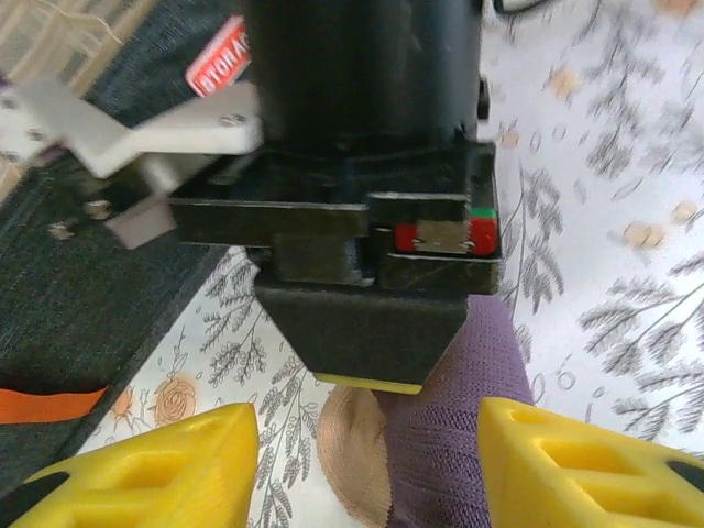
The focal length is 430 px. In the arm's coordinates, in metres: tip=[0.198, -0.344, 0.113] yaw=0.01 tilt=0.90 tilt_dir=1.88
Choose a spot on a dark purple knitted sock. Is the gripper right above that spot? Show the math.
Dark purple knitted sock: at (431, 426)
Spot straight below the gripper: (418, 427)
Gap right in the image ≈ 0.004 m
Gap up in the image ≈ 0.000 m
Image right, in the arm's axes = (cos(yaw), sin(yaw)) = (cos(0.01), sin(0.01)) = (1.000, 0.010)
Image up, in the arm's axes = (-sin(yaw), cos(yaw)) = (-0.010, 1.000)
Move = gap right × image right + gap up × image up = 0.004 × (1.000, 0.010) + 0.000 × (-0.010, 1.000) = (0.004, 0.000) m
Target = tip + move = (0.198, -0.344) + (0.004, 0.000) = (0.202, -0.344) m
Length of the move = √(0.004² + 0.000²) = 0.004 m
Lined up (within 0.02 m)? 0.004 < 0.02, so yes
